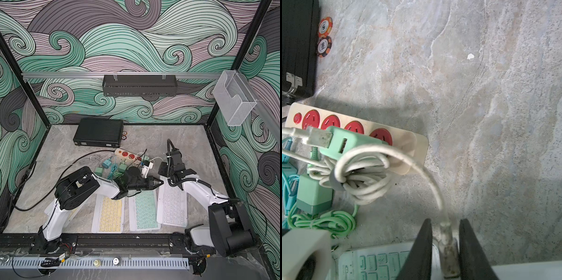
<question>How far must the end effector travel sideways and vertically to aim directly at the mint charger located at [345, 143]?</question>
<answer>Shift 8.8 centimetres left and 2.2 centimetres up.</answer>
<question>left/right + up/down from the tool axis to the power strip located at [414, 144]</question>
<answer>Shift 3.3 centimetres left and 0.5 centimetres up.</answer>
<question>Say how far the tool tip is from the plug located at [448, 251].</question>
<answer>About 1.8 centimetres from the plug located at [448, 251].</answer>
